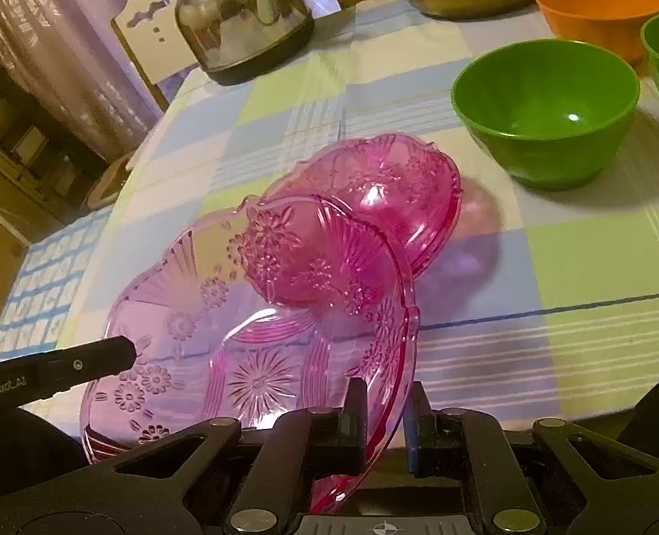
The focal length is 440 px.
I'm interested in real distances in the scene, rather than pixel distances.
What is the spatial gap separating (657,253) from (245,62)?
2.243 ft

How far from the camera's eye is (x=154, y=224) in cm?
56.7

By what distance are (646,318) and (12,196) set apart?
7.948 ft

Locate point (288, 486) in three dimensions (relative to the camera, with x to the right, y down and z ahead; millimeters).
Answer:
(-7, 34, 65)

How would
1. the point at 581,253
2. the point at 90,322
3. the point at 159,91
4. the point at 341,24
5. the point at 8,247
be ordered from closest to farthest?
the point at 581,253, the point at 90,322, the point at 341,24, the point at 8,247, the point at 159,91

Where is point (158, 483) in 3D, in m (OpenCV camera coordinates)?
(-0.029, 0.035, 0.064)

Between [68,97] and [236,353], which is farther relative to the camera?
[68,97]

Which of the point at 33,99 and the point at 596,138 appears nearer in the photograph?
the point at 596,138

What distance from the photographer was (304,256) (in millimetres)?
201

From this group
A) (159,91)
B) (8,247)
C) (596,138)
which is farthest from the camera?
(159,91)

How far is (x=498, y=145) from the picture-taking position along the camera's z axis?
0.29m

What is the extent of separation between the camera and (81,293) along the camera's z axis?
1.830ft

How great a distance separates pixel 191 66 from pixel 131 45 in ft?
0.99

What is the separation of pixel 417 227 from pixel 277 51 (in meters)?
0.55

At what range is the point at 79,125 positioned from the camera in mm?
2129

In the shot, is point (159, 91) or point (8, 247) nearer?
point (8, 247)

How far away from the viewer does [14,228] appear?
179.2cm

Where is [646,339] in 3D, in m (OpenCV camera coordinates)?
(0.196, 0.044, 0.226)

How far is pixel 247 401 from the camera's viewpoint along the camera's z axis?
0.641 ft

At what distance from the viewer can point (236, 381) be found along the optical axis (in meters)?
0.20

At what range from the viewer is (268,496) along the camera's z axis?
6.2 cm

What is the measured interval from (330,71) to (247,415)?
56.6 cm

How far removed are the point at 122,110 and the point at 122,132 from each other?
161mm
